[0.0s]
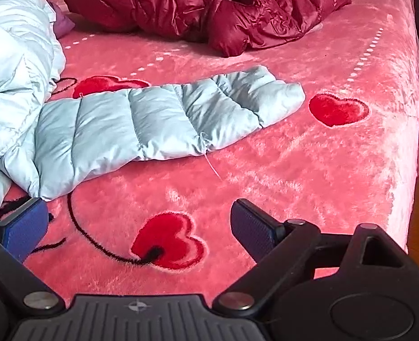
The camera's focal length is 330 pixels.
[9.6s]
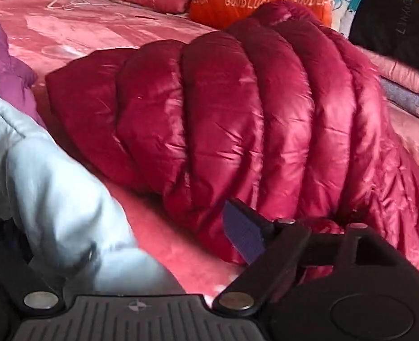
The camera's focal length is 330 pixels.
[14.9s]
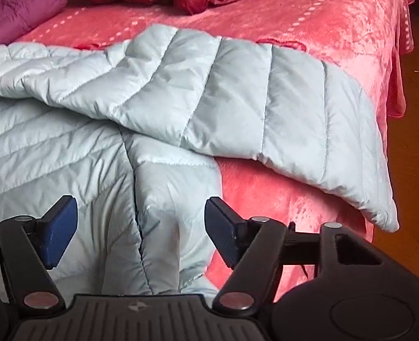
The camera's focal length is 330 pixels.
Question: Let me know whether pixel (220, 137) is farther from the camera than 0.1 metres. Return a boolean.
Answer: True

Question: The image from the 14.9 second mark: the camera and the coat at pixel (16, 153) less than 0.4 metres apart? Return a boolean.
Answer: True

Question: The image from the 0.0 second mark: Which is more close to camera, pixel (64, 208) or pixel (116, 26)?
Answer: The nearer to the camera, of pixel (64, 208) and pixel (116, 26), is pixel (64, 208).

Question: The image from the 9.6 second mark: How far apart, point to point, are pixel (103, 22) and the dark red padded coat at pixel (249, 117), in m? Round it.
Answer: A string stretched from pixel (103, 22) to the dark red padded coat at pixel (249, 117) would measure 0.81 metres.

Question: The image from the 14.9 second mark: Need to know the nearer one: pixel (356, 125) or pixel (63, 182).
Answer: Of pixel (356, 125) and pixel (63, 182), the camera is closer to pixel (63, 182).

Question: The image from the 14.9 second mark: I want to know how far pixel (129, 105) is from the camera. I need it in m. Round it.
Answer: The distance between the lens and pixel (129, 105) is 0.24 metres.

